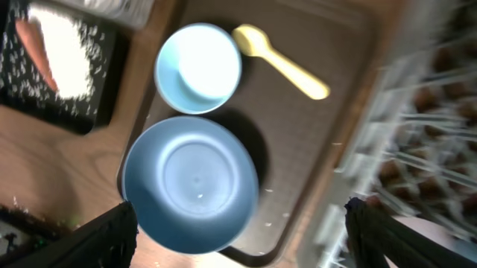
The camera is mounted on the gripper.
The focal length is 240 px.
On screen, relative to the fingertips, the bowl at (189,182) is higher.
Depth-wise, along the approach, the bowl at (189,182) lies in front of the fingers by 252 mm.
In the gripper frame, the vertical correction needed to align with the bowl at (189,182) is 165 mm down.
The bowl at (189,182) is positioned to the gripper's left.
